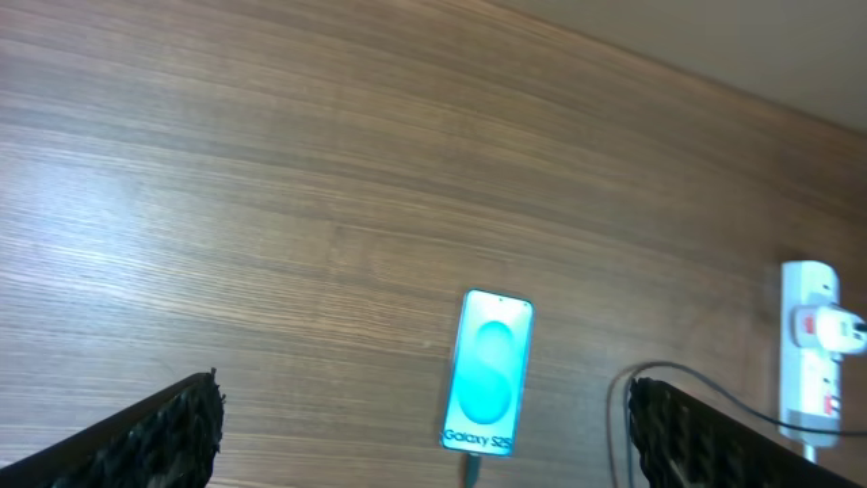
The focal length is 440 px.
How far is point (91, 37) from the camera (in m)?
0.378
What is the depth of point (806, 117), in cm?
59.3
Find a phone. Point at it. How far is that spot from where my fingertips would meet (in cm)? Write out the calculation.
Where the fingertips would meet: pixel (430, 400), depth ≈ 9.5 cm
Phone: pixel (492, 346), depth ≈ 41.6 cm
Forward = object depth - fingertip depth = 41.6 - 9.5 = 32.1 cm
Right of the fingertips ≈ 5.6 cm
Down from the fingertips ≈ 6.2 cm
Total distance = sqrt(forward^2 + right^2 + down^2) = sqrt(32.1^2 + 5.6^2 + 6.2^2) = 33.2 cm
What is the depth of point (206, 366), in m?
0.358
